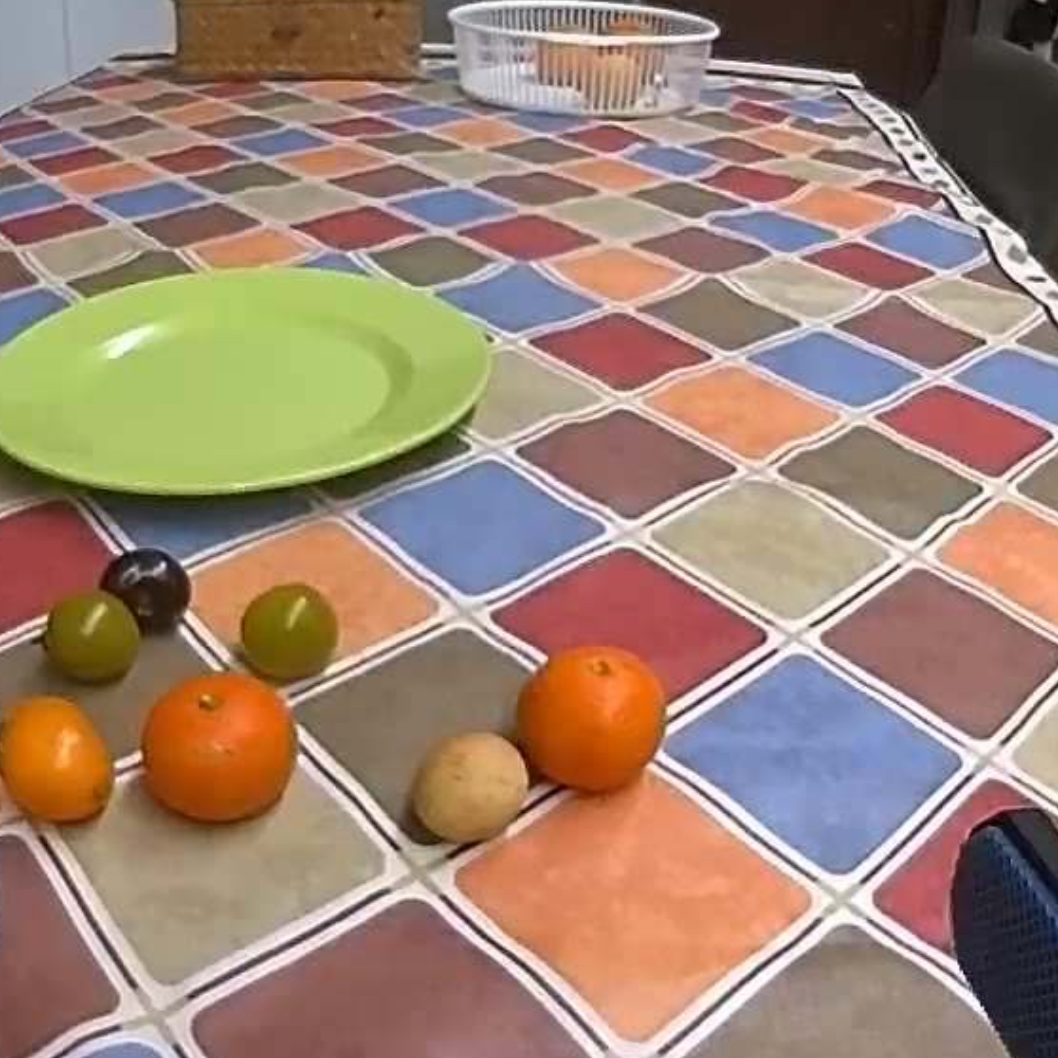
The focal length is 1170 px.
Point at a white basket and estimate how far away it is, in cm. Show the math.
Location: (583, 54)
Opposite edges: (455, 50), (709, 66)
Span in the image = sqrt((709 - 455)^2 + (66 - 50)^2) = 255 px
True span: about 23.7 cm
Distance from the camera = focal length * true span / span in the image = 1170 * 23.7 / 255 = 108.7 cm
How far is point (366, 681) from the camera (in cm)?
34.6
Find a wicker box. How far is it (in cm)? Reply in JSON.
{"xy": [294, 25], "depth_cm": 112.8}
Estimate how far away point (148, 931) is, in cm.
26.0
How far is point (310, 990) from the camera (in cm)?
24.8
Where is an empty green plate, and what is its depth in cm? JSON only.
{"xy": [232, 380], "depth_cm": 51.2}
